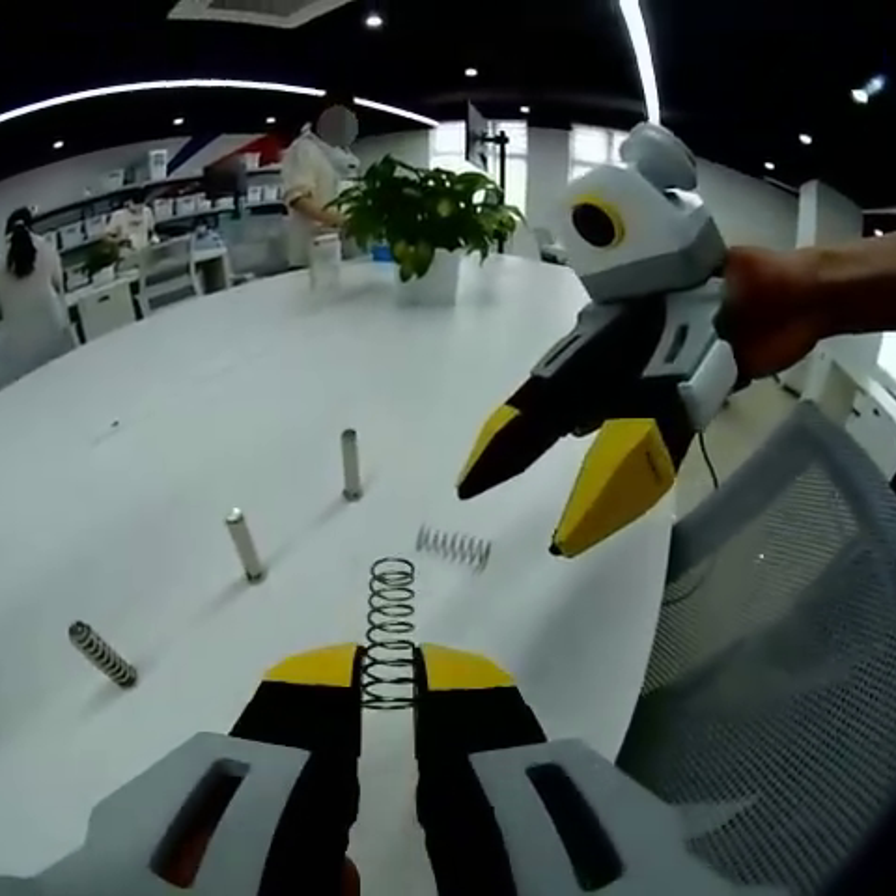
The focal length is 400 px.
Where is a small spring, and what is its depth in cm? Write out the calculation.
Location: (452, 546)
Opposite edges: (419, 535), (488, 558)
Size in pixels = sqrt((488 - 419)**2 + (558 - 535)**2) = 73 px
True size ~ 5.2 cm
Depth = focal length * true size / size in pixels = 400 * 5.2 / 73 = 28.5 cm
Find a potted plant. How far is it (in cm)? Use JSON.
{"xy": [435, 215], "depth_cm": 64.0}
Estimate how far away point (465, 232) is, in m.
0.680
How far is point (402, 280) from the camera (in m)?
0.746
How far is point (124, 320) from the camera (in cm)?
215.2
